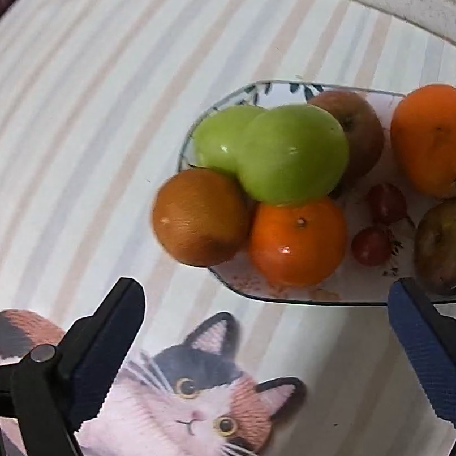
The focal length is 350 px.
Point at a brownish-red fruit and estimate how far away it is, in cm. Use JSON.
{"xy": [364, 131], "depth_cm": 20.3}
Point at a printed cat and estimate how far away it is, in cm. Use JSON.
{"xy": [178, 409], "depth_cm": 20.4}
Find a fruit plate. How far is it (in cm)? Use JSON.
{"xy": [351, 284], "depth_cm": 21.8}
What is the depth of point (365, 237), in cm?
22.0
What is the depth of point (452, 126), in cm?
19.0
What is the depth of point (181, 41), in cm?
30.2
